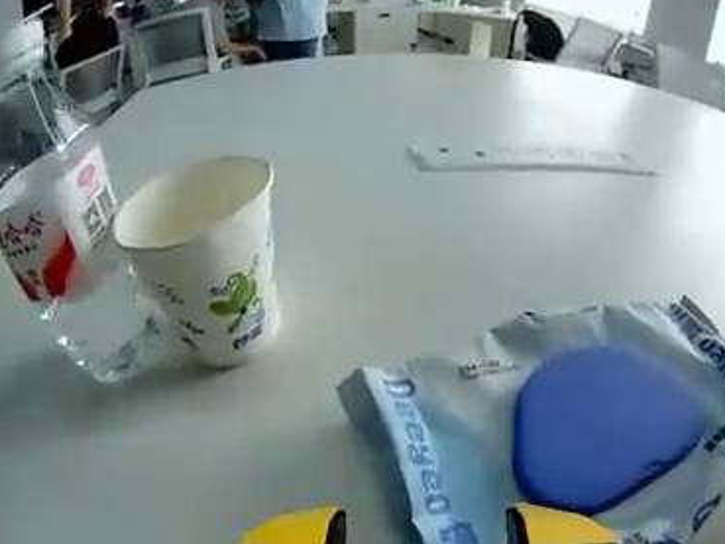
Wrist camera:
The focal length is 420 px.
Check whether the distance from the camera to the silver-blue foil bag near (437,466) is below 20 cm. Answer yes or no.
yes
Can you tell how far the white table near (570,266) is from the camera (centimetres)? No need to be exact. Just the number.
25
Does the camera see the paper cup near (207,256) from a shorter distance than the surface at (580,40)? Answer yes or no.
yes
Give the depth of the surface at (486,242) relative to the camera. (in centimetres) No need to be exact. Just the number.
27
